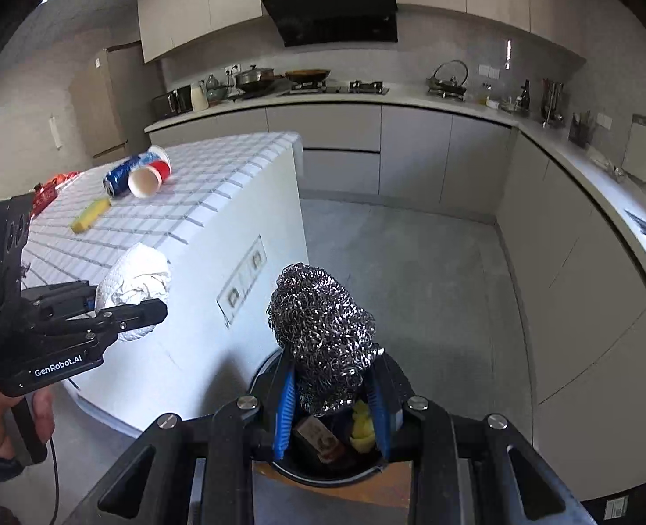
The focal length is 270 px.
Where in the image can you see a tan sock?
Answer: Not found
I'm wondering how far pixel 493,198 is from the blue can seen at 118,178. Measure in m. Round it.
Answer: 1.96 m
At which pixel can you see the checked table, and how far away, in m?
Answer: 205,186, 0.43 m
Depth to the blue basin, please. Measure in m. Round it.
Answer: Not in the image
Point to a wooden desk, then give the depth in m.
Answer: Not found
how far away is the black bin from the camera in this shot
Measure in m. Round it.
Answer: 0.42 m
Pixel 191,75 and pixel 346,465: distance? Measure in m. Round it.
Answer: 3.06 m
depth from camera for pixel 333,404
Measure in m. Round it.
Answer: 0.11 m
